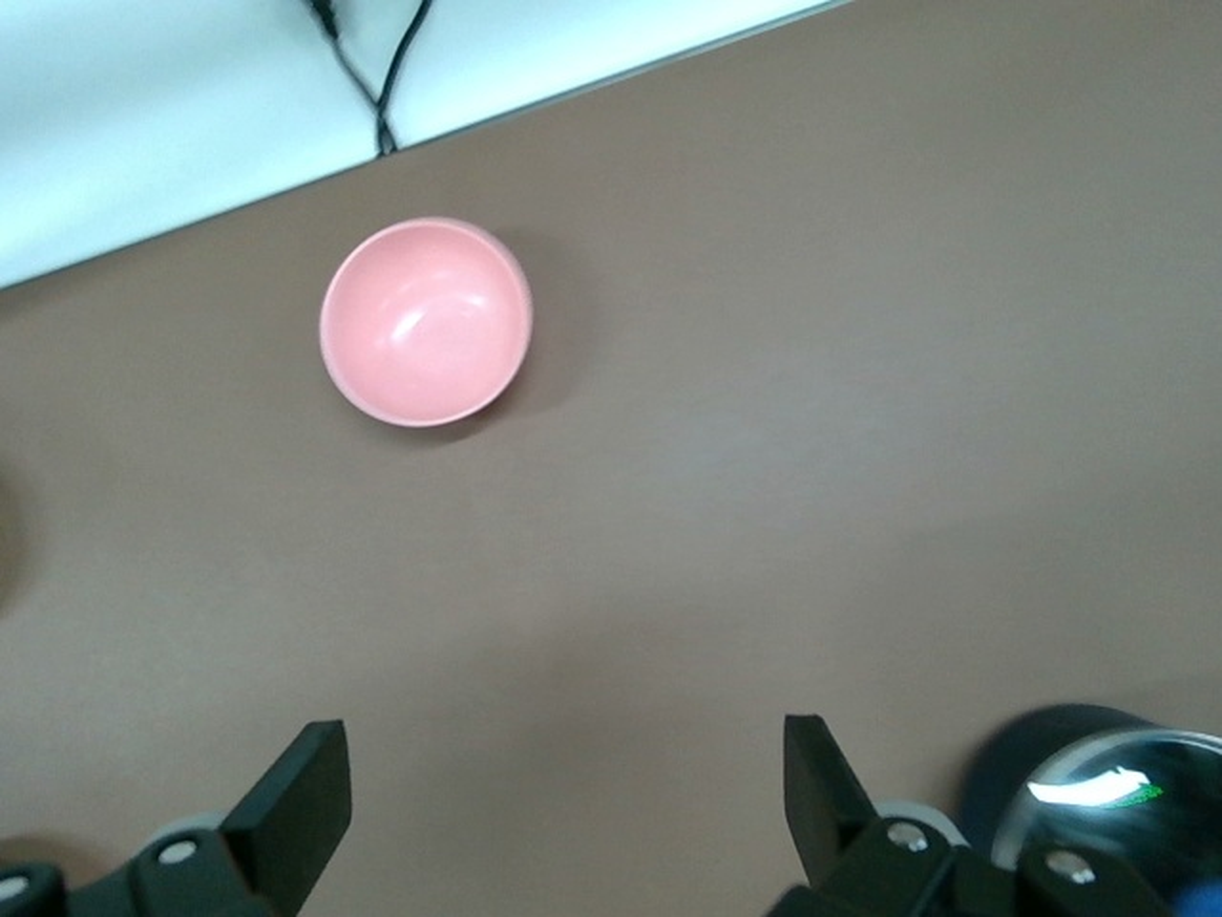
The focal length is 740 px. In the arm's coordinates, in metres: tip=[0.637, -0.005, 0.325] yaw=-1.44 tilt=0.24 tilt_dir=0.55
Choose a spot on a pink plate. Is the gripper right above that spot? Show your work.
Pink plate: at (426, 306)
Spot straight below the gripper: (644, 600)
Error right in the image ≈ -0.146 m
Error up in the image ≈ 0.203 m
Image right, in the arm's axes = (cos(yaw), sin(yaw)) = (cos(-1.44), sin(-1.44)) = (0.130, -0.991)
Image up, in the arm's axes = (-sin(yaw), cos(yaw)) = (0.991, 0.130)
Move = error right × image right + error up × image up = -0.146 × (0.130, -0.991) + 0.203 × (0.991, 0.130) = (0.182, 0.171) m
New position = tip + move = (0.637, -0.005) + (0.182, 0.171) = (0.819, 0.166) m
Length of the move = √(0.182² + 0.171²) = 0.250 m
Lined up (within 0.02 m)? 0.250 ≥ 0.02, so no
